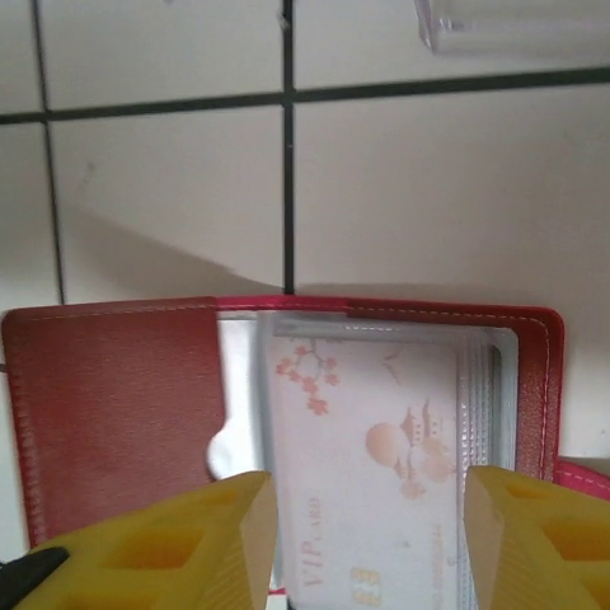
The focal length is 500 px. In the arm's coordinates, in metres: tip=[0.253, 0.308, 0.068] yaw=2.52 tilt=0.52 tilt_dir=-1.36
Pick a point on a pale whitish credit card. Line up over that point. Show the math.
Pale whitish credit card: pixel (365, 409)
Where the gripper would land: (431, 421)
Gap right in the image ≈ -0.019 m
Gap up in the image ≈ 0.000 m
Image right, in the arm's axes = (cos(yaw), sin(yaw)) = (cos(2.52), sin(2.52)) = (-0.813, 0.582)
Image up, in the arm's axes = (-sin(yaw), cos(yaw)) = (-0.582, -0.813)
Move = gap right * image right + gap up * image up = -0.019 * (-0.813, 0.582) + 0.000 * (-0.582, -0.813) = (0.015, -0.011) m
New position = tip + move = (0.253, 0.308) + (0.015, -0.011) = (0.268, 0.297) m
Length of the move = sqrt(0.015^2 + (-0.011)^2) = 0.019 m
Already lined up (within 0.02 m)? 0.019 < 0.02, so yes
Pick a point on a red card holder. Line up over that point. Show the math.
Red card holder: pixel (117, 381)
Where the gripper would land: (431, 421)
Gap right in the image ≈ -0.088 m
Gap up in the image ≈ 0.008 m
Image right, in the arm's axes = (cos(yaw), sin(yaw)) = (cos(2.52), sin(2.52)) = (-0.813, 0.582)
Image up, in the arm's axes = (-sin(yaw), cos(yaw)) = (-0.582, -0.813)
Move = gap right * image right + gap up * image up = -0.088 * (-0.813, 0.582) + 0.008 * (-0.582, -0.813) = (0.067, -0.058) m
New position = tip + move = (0.253, 0.308) + (0.067, -0.058) = (0.320, 0.250) m
Length of the move = sqrt(0.067^2 + (-0.058)^2) = 0.089 m
Already lined up (within 0.02 m)? 0.089 >= 0.02, so no
